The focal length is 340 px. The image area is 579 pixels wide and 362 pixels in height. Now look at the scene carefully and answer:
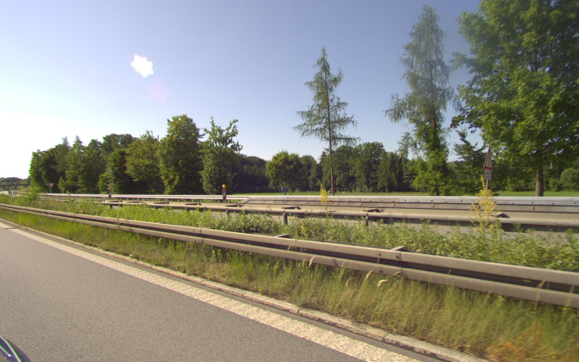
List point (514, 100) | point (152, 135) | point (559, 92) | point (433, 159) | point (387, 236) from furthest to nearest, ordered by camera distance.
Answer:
point (152, 135), point (433, 159), point (514, 100), point (559, 92), point (387, 236)

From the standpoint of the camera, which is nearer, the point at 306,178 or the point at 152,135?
the point at 306,178

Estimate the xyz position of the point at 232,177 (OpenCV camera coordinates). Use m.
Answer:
(-5.69, -0.30, 33.97)

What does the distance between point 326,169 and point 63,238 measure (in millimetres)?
16911

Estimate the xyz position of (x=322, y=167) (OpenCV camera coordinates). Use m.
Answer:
(2.35, -0.93, 24.28)

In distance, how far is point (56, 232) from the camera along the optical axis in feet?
37.6

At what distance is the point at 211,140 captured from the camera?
33.4 meters

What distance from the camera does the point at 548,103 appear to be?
13.9 meters

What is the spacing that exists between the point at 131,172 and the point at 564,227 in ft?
161

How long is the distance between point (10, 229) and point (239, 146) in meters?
20.4

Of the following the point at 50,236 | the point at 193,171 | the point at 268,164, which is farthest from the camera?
the point at 193,171

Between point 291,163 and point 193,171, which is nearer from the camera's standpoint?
point 291,163

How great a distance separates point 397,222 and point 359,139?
1739cm

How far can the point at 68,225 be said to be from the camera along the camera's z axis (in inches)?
463

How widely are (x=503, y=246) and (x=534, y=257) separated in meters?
0.35

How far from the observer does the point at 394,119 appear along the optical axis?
65.1ft

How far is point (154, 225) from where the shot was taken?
767 cm

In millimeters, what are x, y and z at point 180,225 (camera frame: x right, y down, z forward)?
(-2519, 1011, 7896)

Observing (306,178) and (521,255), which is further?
(306,178)

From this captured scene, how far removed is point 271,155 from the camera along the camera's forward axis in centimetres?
2938

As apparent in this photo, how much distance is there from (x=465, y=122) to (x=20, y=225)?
909 inches

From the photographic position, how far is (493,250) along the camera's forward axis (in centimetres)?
403

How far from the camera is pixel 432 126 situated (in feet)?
64.0
